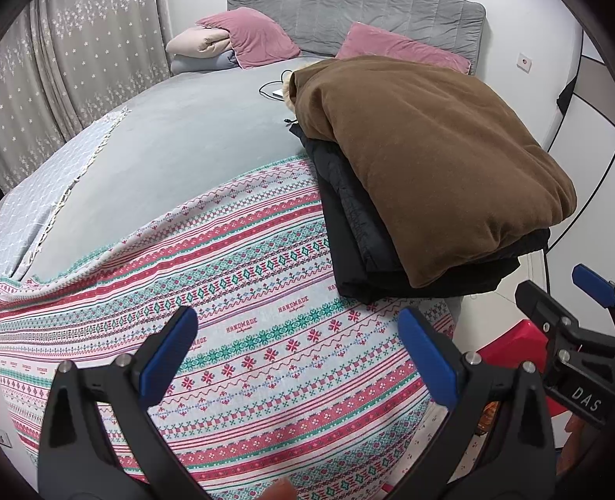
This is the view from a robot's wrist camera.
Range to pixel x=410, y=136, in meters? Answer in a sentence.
Pixel x=410, y=136 sits 0.169 metres from the camera.
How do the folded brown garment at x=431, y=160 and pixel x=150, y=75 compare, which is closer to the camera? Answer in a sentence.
Depth-wise, of the folded brown garment at x=431, y=160 and pixel x=150, y=75, the nearer is the folded brown garment at x=431, y=160.
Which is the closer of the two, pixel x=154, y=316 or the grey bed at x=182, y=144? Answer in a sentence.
In the comparison between pixel x=154, y=316 and the grey bed at x=182, y=144, the closer to the camera is pixel x=154, y=316.
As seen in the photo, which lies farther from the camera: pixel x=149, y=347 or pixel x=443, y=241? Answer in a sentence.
For pixel x=149, y=347 versus pixel x=443, y=241, the deeper object is pixel x=443, y=241.
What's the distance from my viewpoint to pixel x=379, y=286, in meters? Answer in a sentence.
Pixel x=379, y=286 lies at roughly 0.255 metres from the camera.
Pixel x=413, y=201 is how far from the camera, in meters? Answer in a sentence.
In this image, the depth of pixel x=413, y=201 is roughly 0.170 metres.
